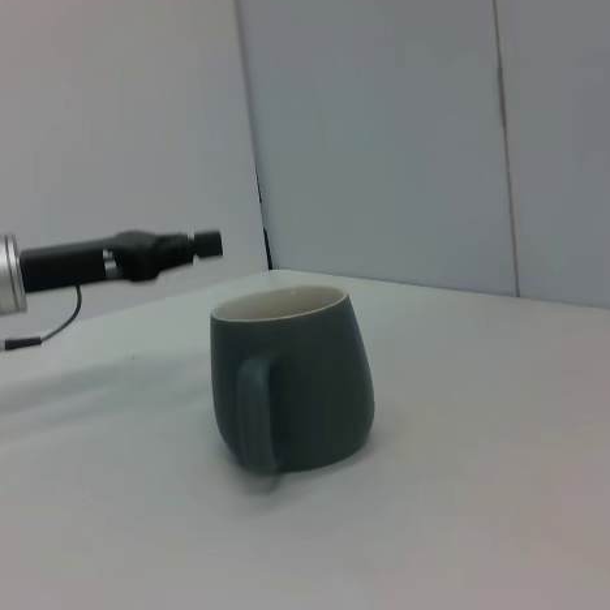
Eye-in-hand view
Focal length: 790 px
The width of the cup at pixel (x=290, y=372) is 90 mm.
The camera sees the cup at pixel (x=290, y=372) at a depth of 429 mm.
